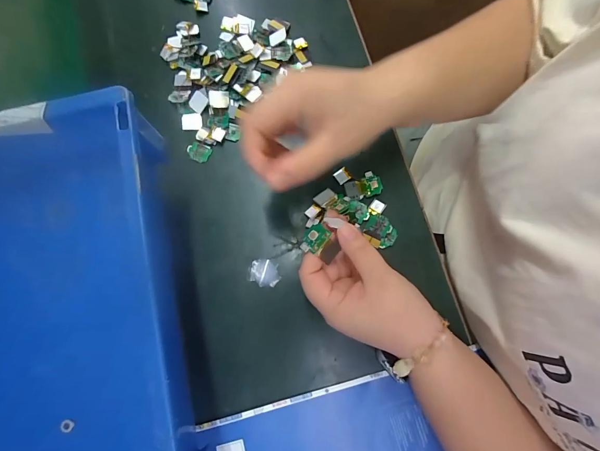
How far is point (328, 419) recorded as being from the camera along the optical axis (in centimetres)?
30.0

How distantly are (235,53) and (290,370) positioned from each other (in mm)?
353

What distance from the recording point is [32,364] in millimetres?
260

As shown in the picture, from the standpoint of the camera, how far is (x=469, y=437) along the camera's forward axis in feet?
0.828

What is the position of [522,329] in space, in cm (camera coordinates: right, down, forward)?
(15.6, 7.3, 22.3)

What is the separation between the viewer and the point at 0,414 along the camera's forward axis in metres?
0.244

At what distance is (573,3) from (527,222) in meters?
0.180

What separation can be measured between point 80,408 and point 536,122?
40.5 cm

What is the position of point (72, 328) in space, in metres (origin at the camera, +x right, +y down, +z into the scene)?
(-0.195, 0.088, 0.272)

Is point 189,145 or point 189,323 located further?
point 189,145

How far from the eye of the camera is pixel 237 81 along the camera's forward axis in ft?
1.155

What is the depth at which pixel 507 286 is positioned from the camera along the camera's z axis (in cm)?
24.1

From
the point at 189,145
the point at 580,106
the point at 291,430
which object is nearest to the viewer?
the point at 580,106

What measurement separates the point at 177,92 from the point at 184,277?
0.210 meters

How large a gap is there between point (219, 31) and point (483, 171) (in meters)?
0.338

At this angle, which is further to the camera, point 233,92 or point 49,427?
point 233,92

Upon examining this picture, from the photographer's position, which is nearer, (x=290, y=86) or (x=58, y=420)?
(x=290, y=86)

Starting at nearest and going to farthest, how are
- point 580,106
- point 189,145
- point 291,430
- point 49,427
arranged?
point 580,106, point 49,427, point 291,430, point 189,145

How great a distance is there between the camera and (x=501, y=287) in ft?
0.822

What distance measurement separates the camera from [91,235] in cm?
28.4

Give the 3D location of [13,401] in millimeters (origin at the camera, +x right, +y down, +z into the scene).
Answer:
(-223, 137, 248)

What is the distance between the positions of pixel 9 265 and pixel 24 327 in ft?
0.180

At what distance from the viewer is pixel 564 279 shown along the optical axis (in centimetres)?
19.3
